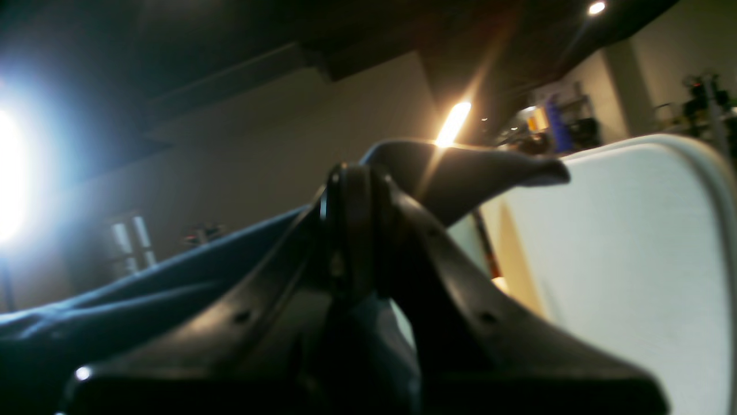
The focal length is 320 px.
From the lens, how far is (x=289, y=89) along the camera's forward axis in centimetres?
326.3

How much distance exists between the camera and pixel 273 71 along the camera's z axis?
10.452 feet

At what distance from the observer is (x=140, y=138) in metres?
3.111

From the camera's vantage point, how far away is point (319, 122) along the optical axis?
10.751ft

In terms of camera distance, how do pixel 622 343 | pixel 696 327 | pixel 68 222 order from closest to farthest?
1. pixel 696 327
2. pixel 622 343
3. pixel 68 222

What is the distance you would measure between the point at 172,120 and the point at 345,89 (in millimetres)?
1765

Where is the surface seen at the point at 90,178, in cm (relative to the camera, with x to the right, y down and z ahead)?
(-272.0, -28.8, 304.5)

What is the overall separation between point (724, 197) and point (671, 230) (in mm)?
57

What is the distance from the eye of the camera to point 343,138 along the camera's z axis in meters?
3.267

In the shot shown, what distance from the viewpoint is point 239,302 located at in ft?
0.204

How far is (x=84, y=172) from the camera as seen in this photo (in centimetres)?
303.5

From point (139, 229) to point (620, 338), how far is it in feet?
12.346

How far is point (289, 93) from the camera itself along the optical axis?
326.4cm

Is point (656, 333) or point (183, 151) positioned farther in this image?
point (183, 151)

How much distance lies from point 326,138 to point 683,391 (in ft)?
10.426

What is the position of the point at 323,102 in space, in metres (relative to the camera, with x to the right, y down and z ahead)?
(-0.476, -1.107, 3.311)

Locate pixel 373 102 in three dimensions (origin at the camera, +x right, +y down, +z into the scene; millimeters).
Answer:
(50, -1120, 3351)

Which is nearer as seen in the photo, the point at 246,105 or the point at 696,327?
the point at 696,327

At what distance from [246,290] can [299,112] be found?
343.5 cm

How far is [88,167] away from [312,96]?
229.7 centimetres

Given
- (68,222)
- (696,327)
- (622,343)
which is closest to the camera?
(696,327)

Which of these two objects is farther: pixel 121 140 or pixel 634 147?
pixel 121 140

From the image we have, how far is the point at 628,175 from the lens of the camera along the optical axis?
12.12 inches
